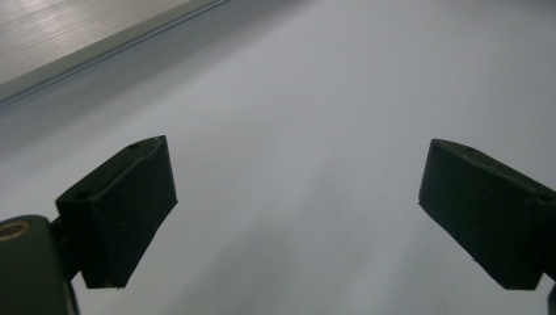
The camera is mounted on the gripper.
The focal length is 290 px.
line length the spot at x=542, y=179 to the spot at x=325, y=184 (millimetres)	134
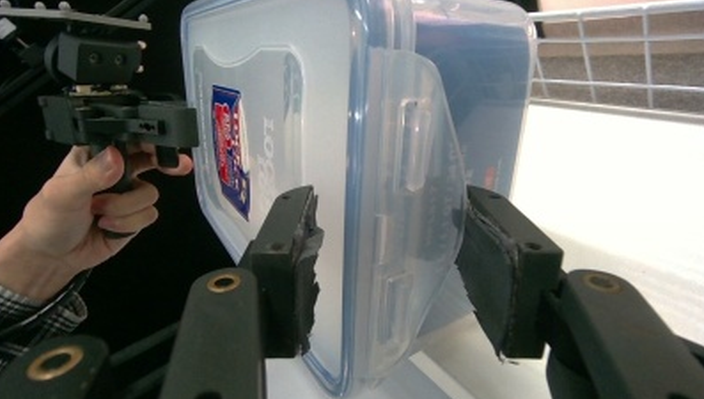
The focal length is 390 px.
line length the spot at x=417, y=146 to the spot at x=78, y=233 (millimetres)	280
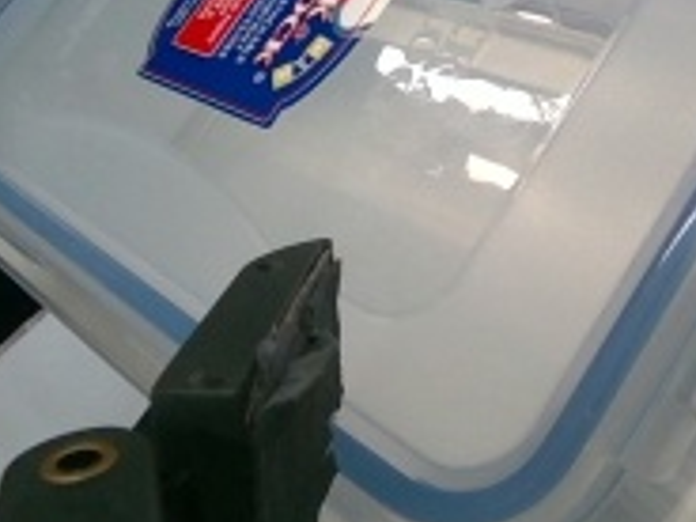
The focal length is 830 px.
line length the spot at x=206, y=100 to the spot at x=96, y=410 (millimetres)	324
